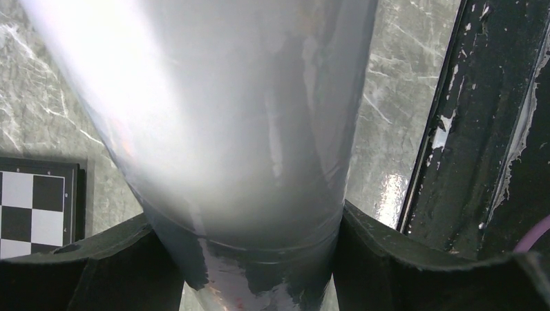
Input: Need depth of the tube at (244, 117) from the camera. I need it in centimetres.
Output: approximately 5.4 cm
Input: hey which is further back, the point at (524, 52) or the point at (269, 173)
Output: the point at (524, 52)
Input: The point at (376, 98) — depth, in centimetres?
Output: approximately 27.6 cm
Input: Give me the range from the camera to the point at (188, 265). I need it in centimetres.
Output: approximately 8.9 cm
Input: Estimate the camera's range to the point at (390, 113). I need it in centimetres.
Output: approximately 27.4 cm
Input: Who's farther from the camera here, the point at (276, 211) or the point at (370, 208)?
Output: the point at (370, 208)
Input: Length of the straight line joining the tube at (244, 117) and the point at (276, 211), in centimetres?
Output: approximately 2.5 cm
